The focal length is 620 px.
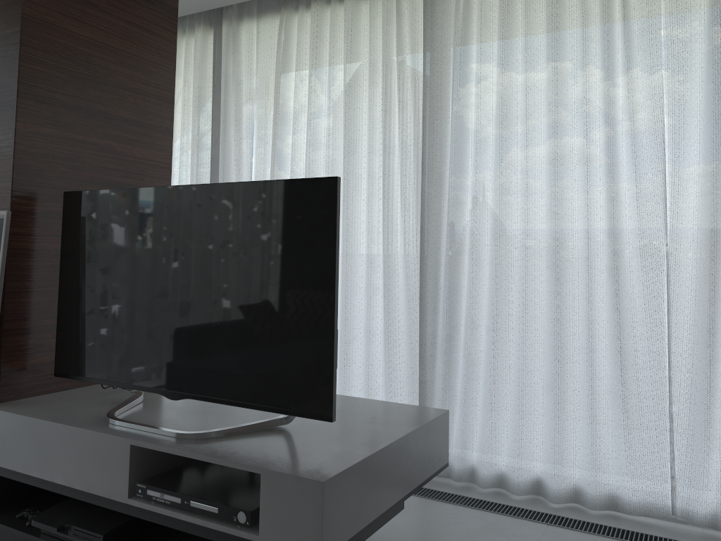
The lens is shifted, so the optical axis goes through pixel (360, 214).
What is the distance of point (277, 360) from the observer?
6.12 feet

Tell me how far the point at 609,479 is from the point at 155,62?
9.04 ft

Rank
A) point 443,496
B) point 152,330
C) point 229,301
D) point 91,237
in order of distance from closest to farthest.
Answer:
1. point 229,301
2. point 152,330
3. point 91,237
4. point 443,496

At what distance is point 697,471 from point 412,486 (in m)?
1.26

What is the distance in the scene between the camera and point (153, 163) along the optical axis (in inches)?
115

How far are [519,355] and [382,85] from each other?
59.5 inches

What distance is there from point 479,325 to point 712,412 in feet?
3.28

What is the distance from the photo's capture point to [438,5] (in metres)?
3.15

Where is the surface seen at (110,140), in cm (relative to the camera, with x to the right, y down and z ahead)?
(-109, -32, 271)

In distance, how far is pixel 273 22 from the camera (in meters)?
3.70

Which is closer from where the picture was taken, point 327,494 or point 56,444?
point 327,494

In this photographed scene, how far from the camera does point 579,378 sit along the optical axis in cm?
273

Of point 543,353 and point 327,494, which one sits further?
point 543,353

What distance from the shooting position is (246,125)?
3720 millimetres

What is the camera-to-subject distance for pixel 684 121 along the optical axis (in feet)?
8.45

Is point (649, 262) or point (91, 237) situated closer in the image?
point (91, 237)

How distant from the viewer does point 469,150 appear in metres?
3.06

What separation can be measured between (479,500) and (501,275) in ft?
3.27

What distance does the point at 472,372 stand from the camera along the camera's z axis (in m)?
2.94

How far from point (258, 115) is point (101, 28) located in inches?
45.7

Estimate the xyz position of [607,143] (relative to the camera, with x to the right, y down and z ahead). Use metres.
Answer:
(1.06, -0.31, 2.68)

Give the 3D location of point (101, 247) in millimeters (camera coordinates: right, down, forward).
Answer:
(-950, 119, 2278)

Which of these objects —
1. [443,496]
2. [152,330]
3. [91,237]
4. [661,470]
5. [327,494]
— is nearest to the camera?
[327,494]
